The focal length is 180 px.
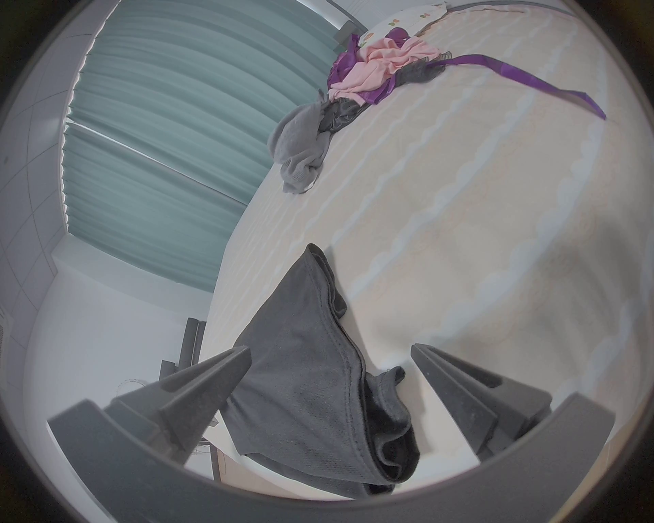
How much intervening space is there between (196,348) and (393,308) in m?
2.621

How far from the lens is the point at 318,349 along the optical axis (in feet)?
0.503

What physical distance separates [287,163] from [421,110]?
0.838 ft

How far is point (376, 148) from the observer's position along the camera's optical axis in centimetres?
22.0

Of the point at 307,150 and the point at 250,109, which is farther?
the point at 250,109

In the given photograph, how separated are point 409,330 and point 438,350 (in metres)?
0.039

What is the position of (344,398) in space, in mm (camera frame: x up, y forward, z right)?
(-102, 112, 13)

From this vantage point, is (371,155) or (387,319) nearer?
(387,319)

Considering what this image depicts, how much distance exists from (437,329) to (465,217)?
0.266 ft

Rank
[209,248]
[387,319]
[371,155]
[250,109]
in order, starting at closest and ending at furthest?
1. [387,319]
2. [371,155]
3. [250,109]
4. [209,248]

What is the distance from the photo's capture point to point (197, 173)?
1245 mm

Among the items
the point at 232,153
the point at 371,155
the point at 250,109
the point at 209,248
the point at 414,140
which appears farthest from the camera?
the point at 209,248

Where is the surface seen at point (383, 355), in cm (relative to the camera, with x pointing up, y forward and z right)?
(-7.0, 11.9, 4.2)

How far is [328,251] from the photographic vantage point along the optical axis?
0.712 feet

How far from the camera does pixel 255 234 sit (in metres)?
0.595

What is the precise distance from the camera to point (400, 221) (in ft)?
0.493

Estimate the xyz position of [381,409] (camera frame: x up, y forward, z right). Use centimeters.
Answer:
(-9.6, 9.2, 3.6)

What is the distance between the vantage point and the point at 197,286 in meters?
2.212

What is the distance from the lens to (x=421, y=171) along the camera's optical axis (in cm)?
14.8

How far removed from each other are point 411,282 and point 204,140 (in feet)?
5.706

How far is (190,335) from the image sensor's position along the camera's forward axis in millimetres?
1836

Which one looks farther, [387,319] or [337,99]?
[337,99]

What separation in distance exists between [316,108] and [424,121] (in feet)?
0.969
